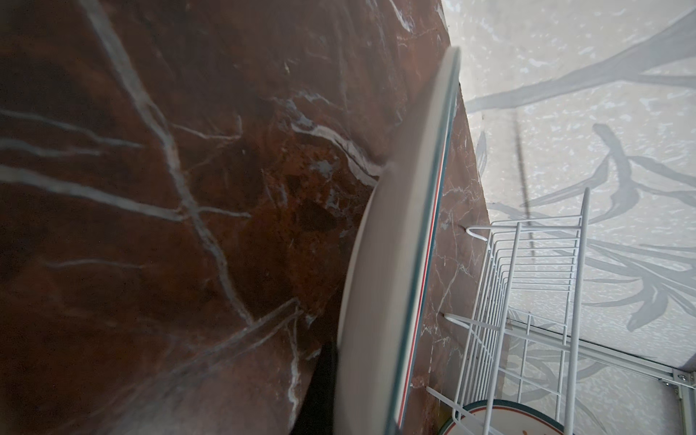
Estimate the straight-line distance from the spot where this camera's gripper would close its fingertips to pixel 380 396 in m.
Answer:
0.03

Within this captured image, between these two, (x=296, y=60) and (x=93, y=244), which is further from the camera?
(x=296, y=60)

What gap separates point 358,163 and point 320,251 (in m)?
0.06

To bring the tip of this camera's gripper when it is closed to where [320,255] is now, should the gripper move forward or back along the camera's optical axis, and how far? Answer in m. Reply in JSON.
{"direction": "forward", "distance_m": 0.039}

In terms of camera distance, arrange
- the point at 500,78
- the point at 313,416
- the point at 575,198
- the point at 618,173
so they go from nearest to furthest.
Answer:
the point at 313,416, the point at 500,78, the point at 618,173, the point at 575,198

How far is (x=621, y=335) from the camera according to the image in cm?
63.2

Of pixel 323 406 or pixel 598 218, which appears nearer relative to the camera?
pixel 323 406

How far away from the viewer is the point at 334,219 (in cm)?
13.9

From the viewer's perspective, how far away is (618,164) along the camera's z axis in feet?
1.03

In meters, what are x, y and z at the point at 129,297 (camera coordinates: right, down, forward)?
(-0.067, 0.023, 0.075)

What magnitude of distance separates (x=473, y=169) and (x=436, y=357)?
23.3cm

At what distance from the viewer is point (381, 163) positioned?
17.2 centimetres

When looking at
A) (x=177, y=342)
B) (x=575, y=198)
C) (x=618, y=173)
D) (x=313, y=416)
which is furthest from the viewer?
(x=575, y=198)

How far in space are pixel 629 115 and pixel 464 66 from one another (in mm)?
184

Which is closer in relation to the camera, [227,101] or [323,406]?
[323,406]

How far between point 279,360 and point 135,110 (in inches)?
4.31

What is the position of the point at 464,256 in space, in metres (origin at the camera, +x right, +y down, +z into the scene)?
(0.163, 0.052, 0.338)

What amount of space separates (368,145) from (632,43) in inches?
11.07

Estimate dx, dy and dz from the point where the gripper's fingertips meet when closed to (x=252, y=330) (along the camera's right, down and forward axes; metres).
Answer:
(-0.041, -0.004, 0.011)

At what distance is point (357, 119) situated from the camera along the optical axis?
0.491ft

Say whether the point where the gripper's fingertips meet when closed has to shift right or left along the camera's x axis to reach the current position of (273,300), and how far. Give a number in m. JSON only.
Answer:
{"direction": "left", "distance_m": 0.034}

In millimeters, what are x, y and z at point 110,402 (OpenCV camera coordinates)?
(-71, 52, 73)

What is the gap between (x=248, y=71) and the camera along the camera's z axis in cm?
9.8

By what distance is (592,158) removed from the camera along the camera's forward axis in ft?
1.06

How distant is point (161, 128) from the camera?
0.256 ft

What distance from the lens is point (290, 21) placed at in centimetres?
11.0

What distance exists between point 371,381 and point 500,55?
0.34 m
